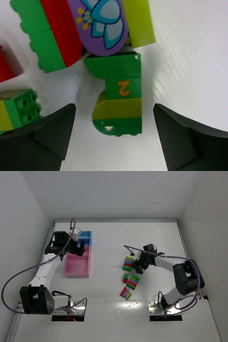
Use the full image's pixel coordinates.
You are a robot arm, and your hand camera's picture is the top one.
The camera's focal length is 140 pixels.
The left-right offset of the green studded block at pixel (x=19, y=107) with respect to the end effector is 8.8 cm left.
